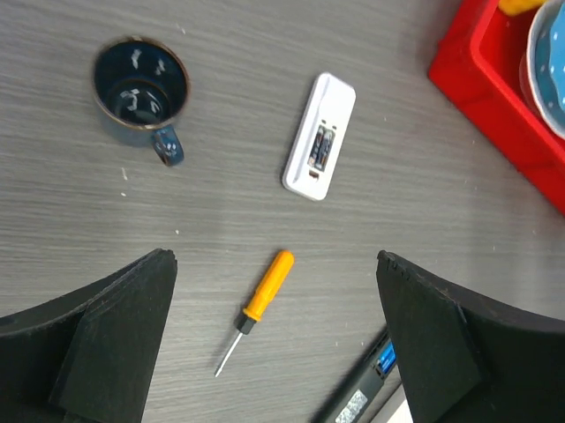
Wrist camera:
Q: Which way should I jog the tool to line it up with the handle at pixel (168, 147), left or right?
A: left
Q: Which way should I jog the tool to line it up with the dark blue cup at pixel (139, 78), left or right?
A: left
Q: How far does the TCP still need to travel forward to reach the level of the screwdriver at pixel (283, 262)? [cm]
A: 9.9 centimeters
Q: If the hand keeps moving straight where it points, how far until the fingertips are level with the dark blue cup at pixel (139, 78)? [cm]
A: 16.8 centimeters
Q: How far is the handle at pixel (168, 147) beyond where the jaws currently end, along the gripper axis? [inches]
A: 4.4 inches
